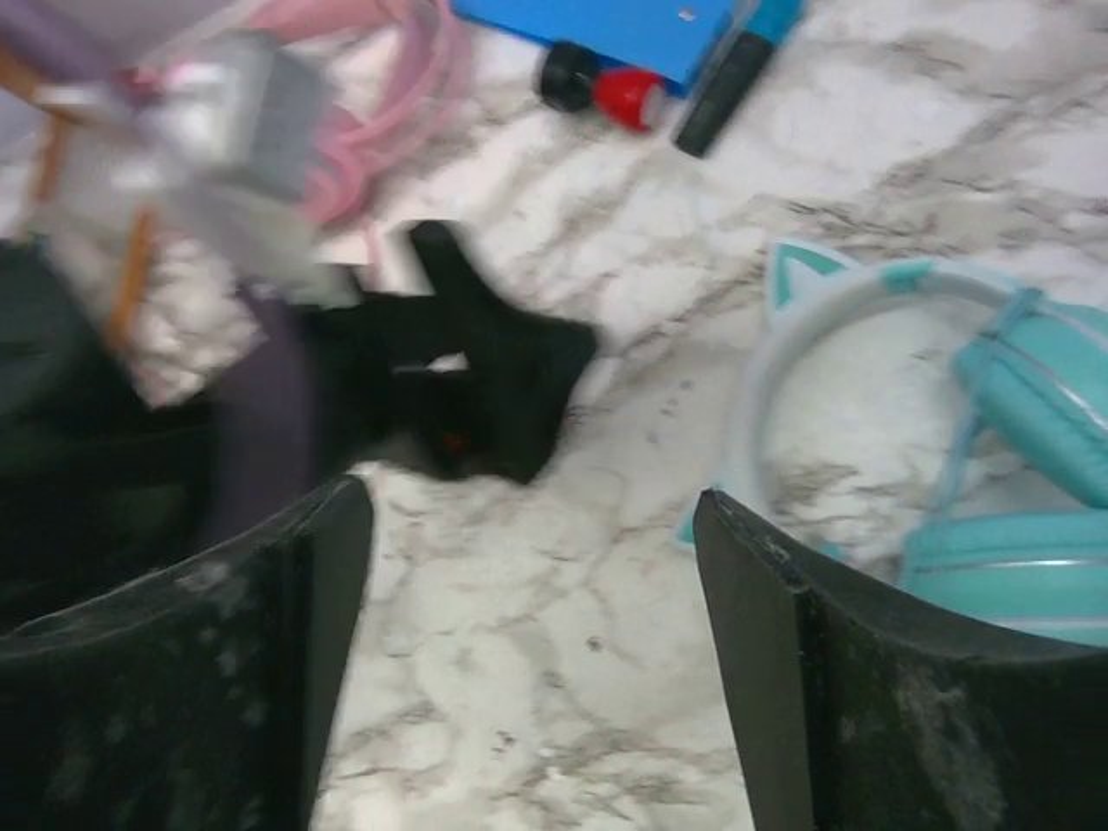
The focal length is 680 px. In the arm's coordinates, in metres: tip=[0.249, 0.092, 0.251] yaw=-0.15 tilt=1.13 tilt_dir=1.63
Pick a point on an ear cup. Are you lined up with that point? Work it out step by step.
Ear cup: pixel (1041, 388)
Going straight down, the gripper lands at: (734, 544)
Offset right in the picture ~ 0.134 m
Offset up in the picture ~ 0.054 m
Picture right, in the arm's axes = (cos(yaw), sin(yaw)) = (cos(-0.15), sin(-0.15)) = (0.989, -0.149)
Picture up, in the arm's axes = (-sin(yaw), cos(yaw)) = (0.149, 0.989)
Move = offset right * picture right + offset up * picture up = 0.134 * (0.989, -0.149) + 0.054 * (0.149, 0.989) = (0.141, 0.033) m
Target = tip + move = (0.249, 0.092) + (0.141, 0.033) = (0.390, 0.125) m
Length of the move = sqrt(0.141**2 + 0.033**2) = 0.145 m
Lined up (within 0.02 m)? 0.145 >= 0.02, so no
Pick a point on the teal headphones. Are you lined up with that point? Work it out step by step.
Teal headphones: pixel (1029, 572)
Going straight down, the gripper lands at: (734, 544)
Offset right in the picture ~ 0.121 m
Offset up in the picture ~ -0.016 m
Picture right, in the arm's axes = (cos(yaw), sin(yaw)) = (cos(-0.15), sin(-0.15)) = (0.989, -0.149)
Picture up, in the arm's axes = (-sin(yaw), cos(yaw)) = (0.149, 0.989)
Move = offset right * picture right + offset up * picture up = 0.121 * (0.989, -0.149) + (-0.016) * (0.149, 0.989) = (0.117, -0.034) m
Target = tip + move = (0.249, 0.092) + (0.117, -0.034) = (0.366, 0.058) m
Length of the move = sqrt(0.117**2 + (-0.034)**2) = 0.122 m
Lined up (within 0.02 m)? 0.122 >= 0.02, so no
